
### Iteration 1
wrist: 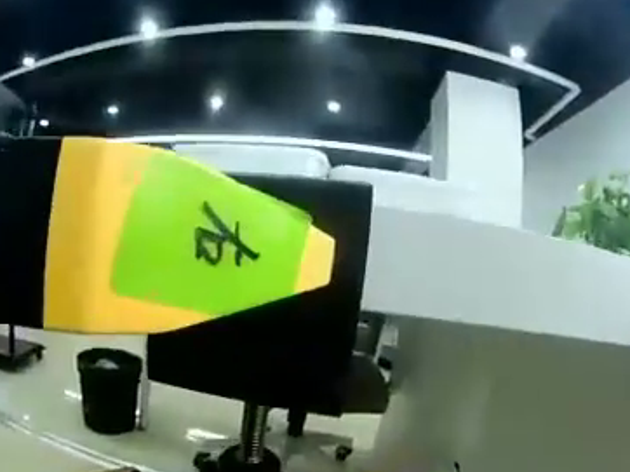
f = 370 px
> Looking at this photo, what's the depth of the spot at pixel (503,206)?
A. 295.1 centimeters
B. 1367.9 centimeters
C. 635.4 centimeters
A. 295.1 centimeters

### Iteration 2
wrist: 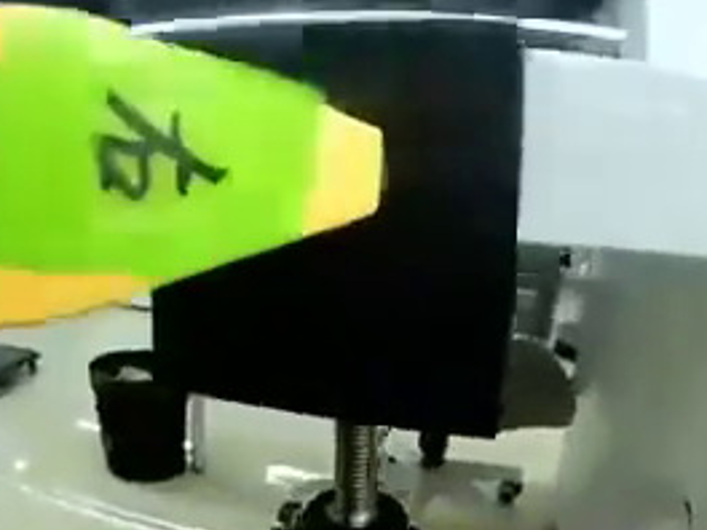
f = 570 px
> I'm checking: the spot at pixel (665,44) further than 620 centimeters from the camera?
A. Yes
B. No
B. No
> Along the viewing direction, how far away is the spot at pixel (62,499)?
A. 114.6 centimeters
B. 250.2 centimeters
A. 114.6 centimeters
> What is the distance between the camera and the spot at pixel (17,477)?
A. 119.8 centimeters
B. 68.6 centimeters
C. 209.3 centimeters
A. 119.8 centimeters

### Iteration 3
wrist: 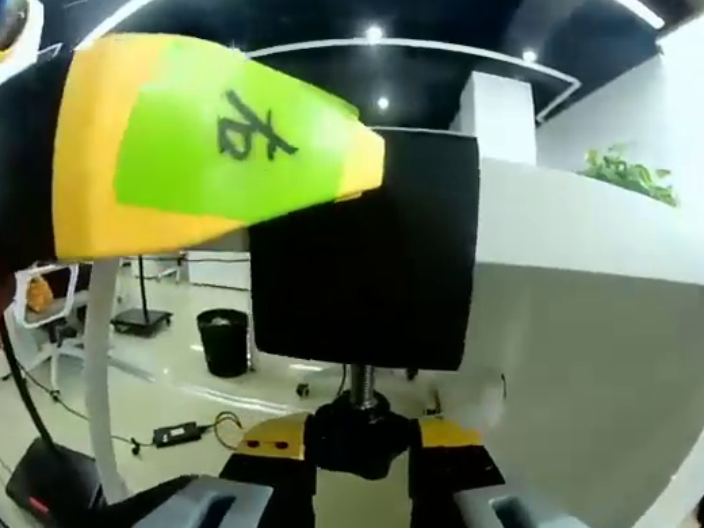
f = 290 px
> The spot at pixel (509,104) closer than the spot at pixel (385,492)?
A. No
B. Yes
A. No
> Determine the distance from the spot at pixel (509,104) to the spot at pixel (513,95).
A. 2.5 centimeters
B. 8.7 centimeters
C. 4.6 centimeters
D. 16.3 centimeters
D. 16.3 centimeters
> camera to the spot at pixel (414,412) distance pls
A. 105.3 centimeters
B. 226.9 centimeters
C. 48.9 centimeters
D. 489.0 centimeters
A. 105.3 centimeters

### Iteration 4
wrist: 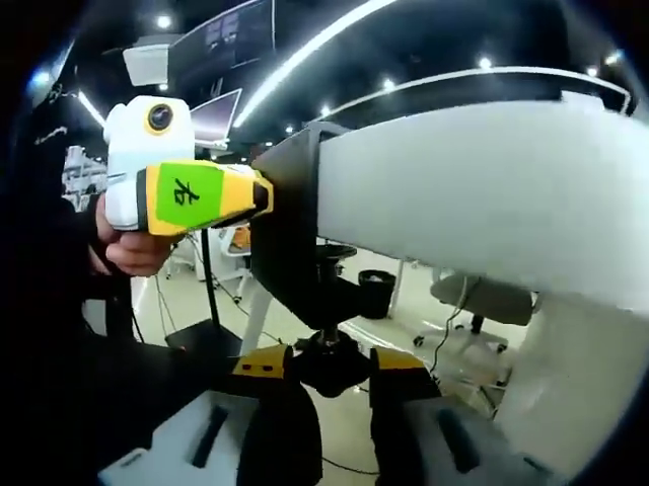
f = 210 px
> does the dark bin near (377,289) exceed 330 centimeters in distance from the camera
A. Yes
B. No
B. No
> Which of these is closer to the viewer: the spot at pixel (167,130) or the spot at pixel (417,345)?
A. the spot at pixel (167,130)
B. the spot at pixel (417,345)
A. the spot at pixel (167,130)
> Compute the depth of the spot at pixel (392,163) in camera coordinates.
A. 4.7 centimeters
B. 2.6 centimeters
A. 4.7 centimeters
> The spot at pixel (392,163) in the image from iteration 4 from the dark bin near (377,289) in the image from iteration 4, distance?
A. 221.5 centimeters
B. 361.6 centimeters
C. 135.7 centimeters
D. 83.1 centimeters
C. 135.7 centimeters
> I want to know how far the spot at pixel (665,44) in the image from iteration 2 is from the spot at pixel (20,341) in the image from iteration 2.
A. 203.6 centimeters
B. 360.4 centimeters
B. 360.4 centimeters
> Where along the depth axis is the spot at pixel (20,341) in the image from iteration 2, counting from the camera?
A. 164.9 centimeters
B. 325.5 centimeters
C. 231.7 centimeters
C. 231.7 centimeters
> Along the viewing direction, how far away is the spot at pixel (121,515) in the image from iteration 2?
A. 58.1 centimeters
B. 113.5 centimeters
B. 113.5 centimeters
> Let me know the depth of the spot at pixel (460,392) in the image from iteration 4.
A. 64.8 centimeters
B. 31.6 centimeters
A. 64.8 centimeters
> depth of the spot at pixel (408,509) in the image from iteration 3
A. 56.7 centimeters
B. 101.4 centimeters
A. 56.7 centimeters
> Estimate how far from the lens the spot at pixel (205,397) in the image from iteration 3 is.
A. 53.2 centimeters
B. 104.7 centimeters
B. 104.7 centimeters
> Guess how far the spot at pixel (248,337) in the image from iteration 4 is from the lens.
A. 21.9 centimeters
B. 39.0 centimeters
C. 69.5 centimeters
C. 69.5 centimeters
